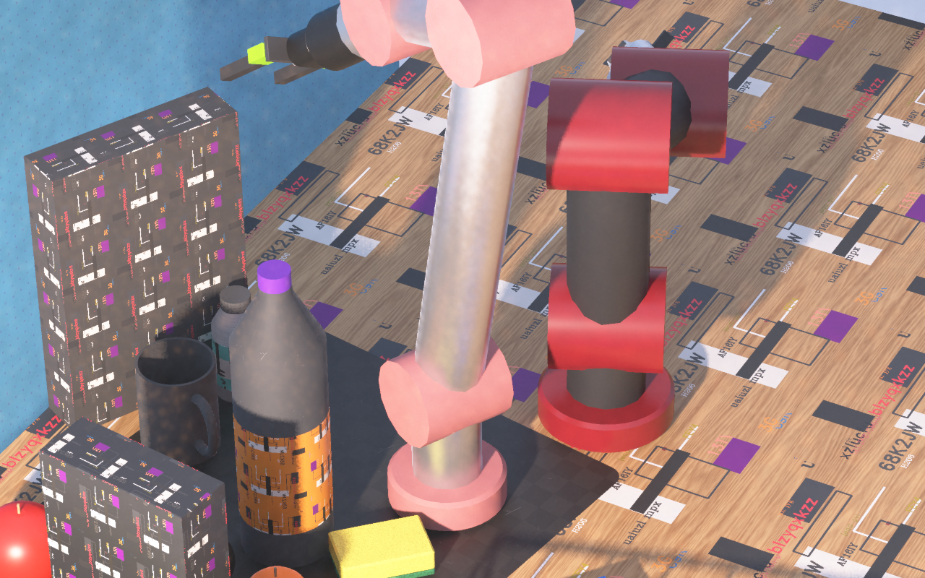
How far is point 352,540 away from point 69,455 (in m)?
0.336

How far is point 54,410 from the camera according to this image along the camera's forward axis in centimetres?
342.7

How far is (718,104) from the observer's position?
3246 millimetres

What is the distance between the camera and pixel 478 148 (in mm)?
2980

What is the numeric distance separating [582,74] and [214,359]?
752 mm

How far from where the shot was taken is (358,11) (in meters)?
3.148

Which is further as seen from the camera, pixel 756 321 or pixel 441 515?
pixel 756 321

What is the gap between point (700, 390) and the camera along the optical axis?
11.322ft

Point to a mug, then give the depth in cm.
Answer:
(178, 399), 331.3 cm

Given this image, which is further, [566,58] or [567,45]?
[566,58]

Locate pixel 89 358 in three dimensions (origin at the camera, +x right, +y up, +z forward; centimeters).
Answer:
(-35.9, -6.7, 336.1)

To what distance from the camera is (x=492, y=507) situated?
3.285 meters

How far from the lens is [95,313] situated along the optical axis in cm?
333.6

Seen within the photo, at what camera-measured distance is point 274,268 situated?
121.81 inches

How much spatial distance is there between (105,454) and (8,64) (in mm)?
727

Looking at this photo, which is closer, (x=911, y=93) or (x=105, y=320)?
(x=105, y=320)

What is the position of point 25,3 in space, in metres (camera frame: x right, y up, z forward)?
(-0.451, 0.295, 3.608)

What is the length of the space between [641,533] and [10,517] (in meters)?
0.588

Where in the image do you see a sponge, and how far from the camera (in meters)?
(383,550), 3.219 meters
